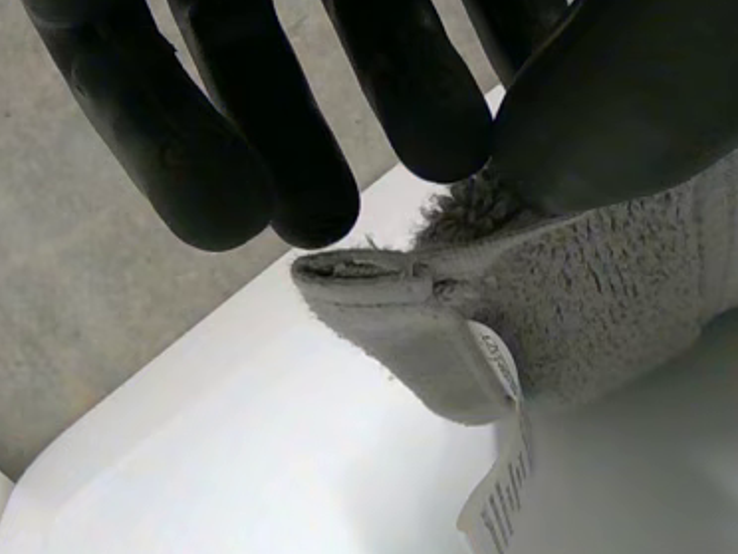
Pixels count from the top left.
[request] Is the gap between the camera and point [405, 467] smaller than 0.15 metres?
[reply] No.
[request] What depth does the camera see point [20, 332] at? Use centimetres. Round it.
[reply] Approx. 65 centimetres.
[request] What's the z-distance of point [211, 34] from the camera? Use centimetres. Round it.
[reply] Approx. 14 centimetres.
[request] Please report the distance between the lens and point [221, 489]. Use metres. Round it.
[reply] Approx. 0.40 metres.
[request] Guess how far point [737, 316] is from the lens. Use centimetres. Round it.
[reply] Approx. 25 centimetres.
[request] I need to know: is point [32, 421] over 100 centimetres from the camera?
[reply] No.
